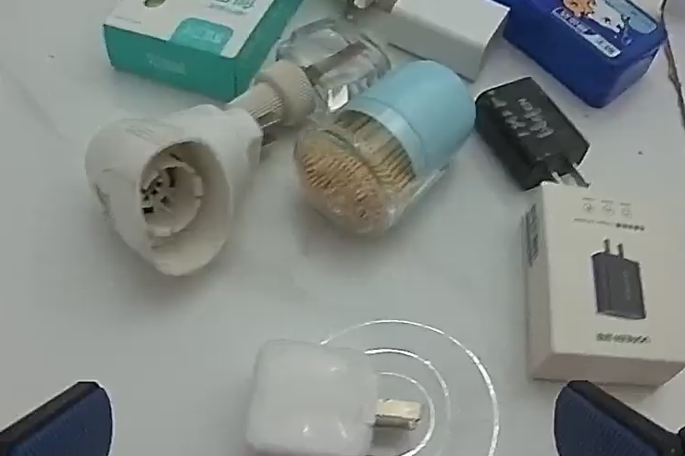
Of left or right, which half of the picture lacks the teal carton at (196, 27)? Right.
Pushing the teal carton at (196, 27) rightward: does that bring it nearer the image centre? Yes.
